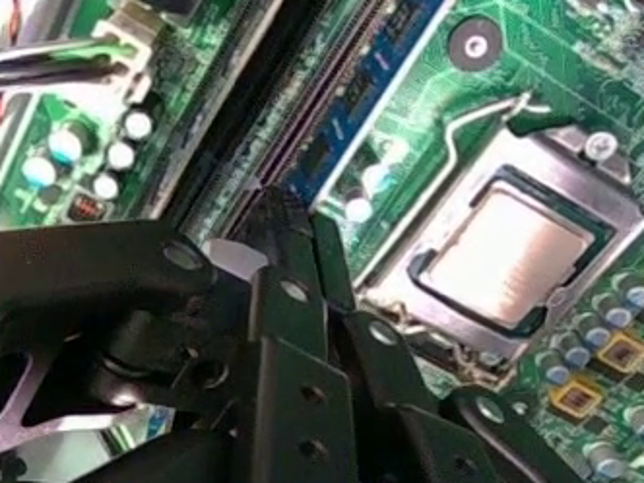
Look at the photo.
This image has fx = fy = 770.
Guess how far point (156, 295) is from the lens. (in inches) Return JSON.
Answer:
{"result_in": 4}
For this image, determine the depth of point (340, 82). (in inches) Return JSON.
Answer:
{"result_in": 7}
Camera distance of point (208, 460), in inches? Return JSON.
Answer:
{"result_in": 3}
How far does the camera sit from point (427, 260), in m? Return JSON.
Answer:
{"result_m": 0.20}
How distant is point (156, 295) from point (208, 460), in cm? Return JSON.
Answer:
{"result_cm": 3}
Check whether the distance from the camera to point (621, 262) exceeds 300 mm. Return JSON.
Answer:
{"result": false}
